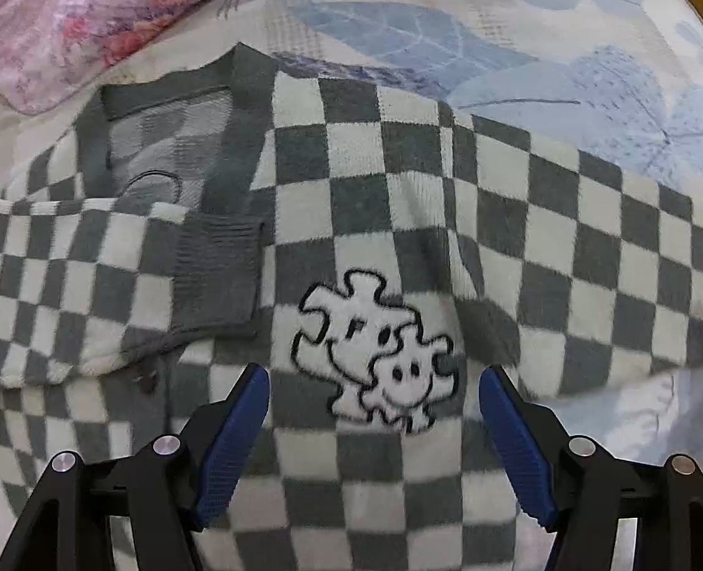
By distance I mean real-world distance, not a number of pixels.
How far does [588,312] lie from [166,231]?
342 millimetres

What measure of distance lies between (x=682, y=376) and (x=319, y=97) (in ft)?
1.38

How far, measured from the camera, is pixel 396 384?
0.26 meters

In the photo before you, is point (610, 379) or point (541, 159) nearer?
point (610, 379)

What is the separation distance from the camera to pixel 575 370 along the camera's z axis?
242 millimetres

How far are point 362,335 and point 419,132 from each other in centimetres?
16.3

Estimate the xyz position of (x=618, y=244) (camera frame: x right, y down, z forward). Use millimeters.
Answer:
(226, -33, 263)

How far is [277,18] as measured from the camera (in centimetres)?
32.1

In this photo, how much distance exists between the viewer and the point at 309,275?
0.27 m

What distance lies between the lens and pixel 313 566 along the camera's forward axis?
24.8 cm

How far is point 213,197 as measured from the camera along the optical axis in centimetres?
29.0

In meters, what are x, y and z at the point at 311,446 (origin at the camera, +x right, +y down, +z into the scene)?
(-0.030, 0.117, 0.259)

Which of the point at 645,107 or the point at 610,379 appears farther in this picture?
the point at 645,107

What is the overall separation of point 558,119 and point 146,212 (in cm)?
37.6

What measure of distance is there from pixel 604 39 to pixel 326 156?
1.150 feet

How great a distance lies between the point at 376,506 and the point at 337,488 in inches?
1.29

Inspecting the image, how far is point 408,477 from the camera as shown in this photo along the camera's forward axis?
0.25 m

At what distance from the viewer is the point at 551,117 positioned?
11.36 inches

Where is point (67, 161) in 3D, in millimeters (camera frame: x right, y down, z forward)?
(-303, -126, 303)

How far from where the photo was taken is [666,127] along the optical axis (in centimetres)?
27.2
